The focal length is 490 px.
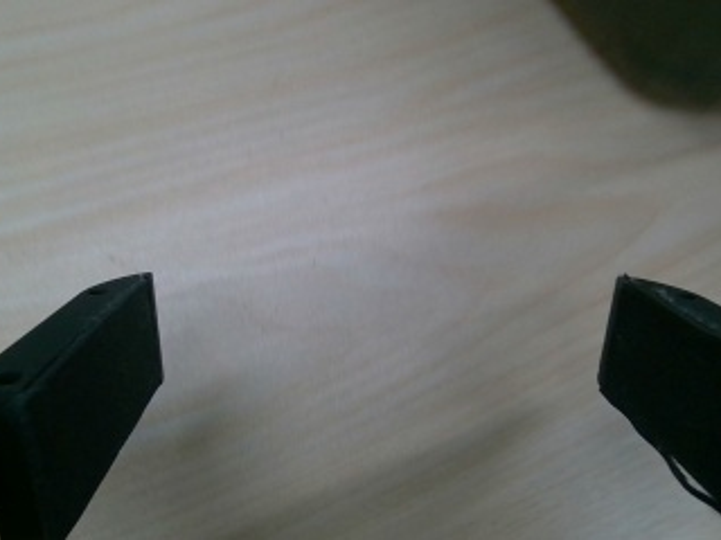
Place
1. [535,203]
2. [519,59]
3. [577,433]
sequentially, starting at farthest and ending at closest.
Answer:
1. [519,59]
2. [535,203]
3. [577,433]

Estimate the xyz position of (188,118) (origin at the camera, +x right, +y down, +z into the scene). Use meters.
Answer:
(-0.052, -0.046, 0.145)

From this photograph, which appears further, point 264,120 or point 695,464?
point 264,120

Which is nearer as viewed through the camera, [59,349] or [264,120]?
[59,349]

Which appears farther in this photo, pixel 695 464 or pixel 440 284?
pixel 440 284

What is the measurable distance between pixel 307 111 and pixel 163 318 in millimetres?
75

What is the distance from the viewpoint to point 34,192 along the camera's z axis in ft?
0.429

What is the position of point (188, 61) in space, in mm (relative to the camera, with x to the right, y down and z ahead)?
(-56, -67, 154)

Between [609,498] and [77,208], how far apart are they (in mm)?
149

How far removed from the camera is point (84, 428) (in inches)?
2.65

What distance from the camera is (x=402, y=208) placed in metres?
0.137

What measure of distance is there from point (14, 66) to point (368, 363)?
145mm

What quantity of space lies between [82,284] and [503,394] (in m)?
0.108

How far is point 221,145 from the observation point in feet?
0.464

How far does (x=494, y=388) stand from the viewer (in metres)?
0.118

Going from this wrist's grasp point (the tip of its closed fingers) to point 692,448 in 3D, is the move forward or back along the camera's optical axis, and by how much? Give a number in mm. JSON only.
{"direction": "back", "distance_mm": 38}

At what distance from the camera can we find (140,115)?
0.472 feet

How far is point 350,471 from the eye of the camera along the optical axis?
0.107 meters

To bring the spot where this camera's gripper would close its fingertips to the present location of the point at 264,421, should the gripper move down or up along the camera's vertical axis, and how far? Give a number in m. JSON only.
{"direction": "down", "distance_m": 0.027}

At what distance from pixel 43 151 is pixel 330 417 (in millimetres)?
111

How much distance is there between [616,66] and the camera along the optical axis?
166 millimetres

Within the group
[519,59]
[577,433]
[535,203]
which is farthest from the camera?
[519,59]

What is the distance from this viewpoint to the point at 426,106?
15.3cm

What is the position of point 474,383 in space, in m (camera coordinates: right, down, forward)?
(0.027, 0.027, 0.118)

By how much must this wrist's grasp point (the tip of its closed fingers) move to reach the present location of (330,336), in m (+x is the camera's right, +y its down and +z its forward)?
(-0.011, 0.009, 0.006)

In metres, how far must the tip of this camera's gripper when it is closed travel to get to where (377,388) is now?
0.020
